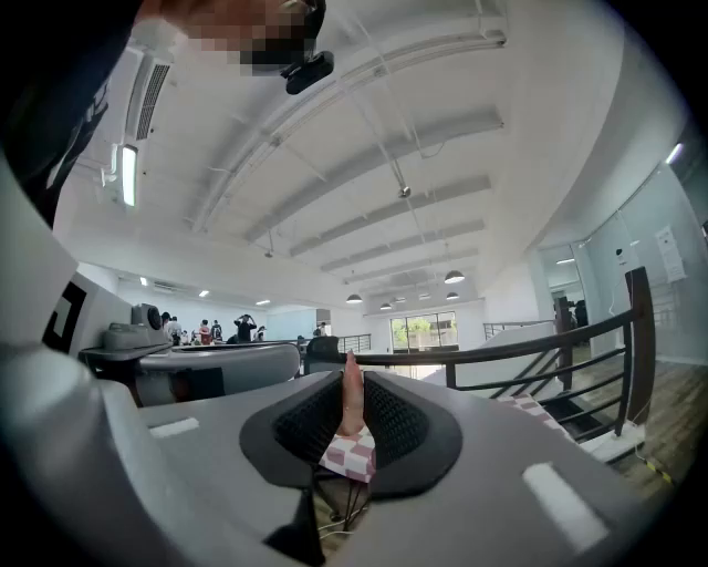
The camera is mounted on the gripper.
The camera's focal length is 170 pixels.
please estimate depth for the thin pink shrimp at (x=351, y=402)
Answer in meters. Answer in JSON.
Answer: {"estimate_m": 0.099}
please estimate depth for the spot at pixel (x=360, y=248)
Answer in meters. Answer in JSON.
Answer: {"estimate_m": 5.045}
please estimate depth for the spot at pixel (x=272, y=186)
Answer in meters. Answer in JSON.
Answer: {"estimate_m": 2.530}
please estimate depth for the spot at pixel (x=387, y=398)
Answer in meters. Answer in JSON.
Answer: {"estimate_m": 0.080}
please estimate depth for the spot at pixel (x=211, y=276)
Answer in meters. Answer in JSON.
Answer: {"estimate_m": 3.673}
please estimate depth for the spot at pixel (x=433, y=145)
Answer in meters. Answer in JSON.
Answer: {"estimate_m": 1.770}
